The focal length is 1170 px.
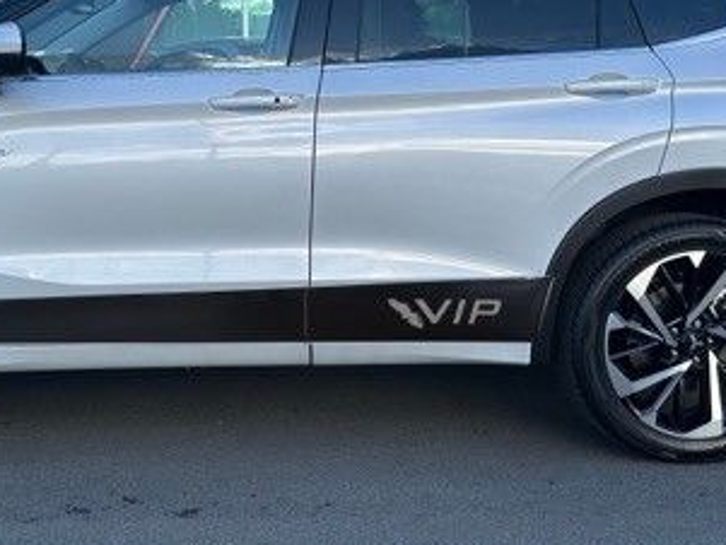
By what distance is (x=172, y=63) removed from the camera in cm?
388

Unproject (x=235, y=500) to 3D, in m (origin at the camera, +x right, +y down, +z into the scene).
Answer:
(-0.42, 0.74, 3.84)

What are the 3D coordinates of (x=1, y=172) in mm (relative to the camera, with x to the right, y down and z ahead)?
(-1171, -323, 3695)

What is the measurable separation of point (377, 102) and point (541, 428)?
153 centimetres

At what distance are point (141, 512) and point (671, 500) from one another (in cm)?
171

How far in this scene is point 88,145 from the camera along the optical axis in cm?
373

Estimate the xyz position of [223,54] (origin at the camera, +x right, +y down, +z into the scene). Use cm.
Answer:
(-47, -74, 393)

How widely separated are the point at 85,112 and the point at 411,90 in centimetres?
108

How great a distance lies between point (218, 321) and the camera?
12.8ft

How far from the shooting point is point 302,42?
12.9 ft

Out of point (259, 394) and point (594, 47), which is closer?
point (594, 47)

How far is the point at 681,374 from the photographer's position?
4190 millimetres

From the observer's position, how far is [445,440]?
4.48 meters

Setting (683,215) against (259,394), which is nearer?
(683,215)

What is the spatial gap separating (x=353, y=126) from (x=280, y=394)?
1.51 meters

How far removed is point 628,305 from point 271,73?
1.45 metres

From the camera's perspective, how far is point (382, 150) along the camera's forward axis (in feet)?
12.7

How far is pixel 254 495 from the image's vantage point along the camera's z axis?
388 cm

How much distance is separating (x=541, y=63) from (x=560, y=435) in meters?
1.43

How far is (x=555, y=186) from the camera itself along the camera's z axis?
13.1ft

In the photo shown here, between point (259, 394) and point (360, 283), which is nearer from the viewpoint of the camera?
point (360, 283)
